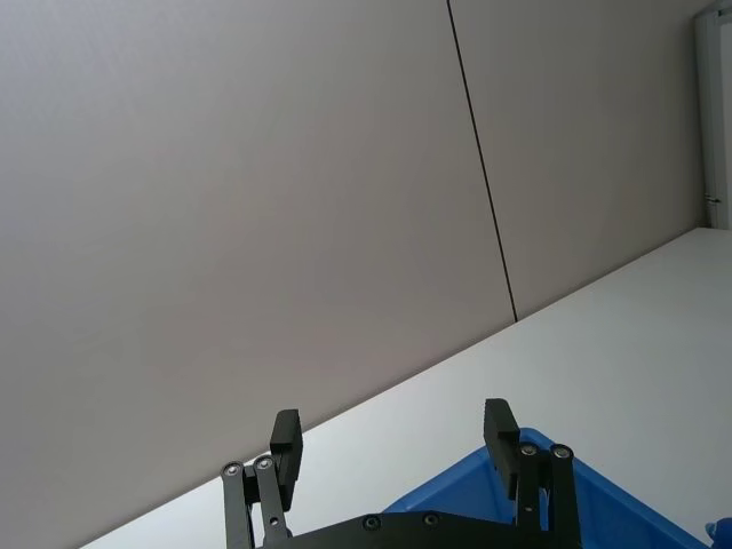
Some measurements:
sensor-to-spot at pixel x=102, y=341 distance:
447 mm
the spot at pixel x=578, y=357 depth from viewpoint:
549 mm
camera-to-spot at pixel x=370, y=177 distance:
545 mm
lens-to-spot at pixel x=140, y=412 distance:
472 mm
